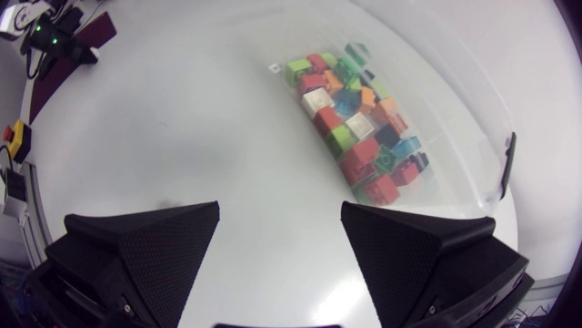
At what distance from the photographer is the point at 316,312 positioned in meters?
0.196

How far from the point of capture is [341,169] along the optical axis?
0.264 meters

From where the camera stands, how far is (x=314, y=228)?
235mm

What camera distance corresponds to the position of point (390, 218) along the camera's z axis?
0.063 m

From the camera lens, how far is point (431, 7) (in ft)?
0.997

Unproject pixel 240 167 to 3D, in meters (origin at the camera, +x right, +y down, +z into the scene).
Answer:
(-0.052, 0.017, 0.250)

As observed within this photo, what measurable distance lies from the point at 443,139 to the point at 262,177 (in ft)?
1.156

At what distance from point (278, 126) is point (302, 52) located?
15.9 cm

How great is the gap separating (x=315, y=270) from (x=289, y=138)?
169mm

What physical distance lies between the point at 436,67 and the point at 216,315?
0.685m

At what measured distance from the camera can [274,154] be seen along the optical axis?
0.261 meters

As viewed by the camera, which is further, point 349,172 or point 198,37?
point 198,37

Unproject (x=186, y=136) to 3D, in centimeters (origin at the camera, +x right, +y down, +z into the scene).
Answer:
(-12.7, -2.3, 25.4)

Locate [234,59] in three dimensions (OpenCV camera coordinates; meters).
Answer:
(-0.080, -0.154, 0.309)

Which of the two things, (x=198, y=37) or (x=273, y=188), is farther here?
(x=198, y=37)

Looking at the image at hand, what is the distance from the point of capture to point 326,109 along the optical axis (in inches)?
9.72

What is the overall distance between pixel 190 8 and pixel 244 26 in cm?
16.6

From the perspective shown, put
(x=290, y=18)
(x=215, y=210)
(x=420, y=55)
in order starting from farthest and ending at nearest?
(x=420, y=55) > (x=290, y=18) > (x=215, y=210)

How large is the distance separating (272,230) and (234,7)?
17.59 inches

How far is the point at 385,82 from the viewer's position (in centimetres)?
34.0

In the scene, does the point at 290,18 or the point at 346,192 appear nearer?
the point at 346,192

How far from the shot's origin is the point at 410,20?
0.376m

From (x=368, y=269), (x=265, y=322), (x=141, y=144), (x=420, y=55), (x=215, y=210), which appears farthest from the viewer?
(x=420, y=55)
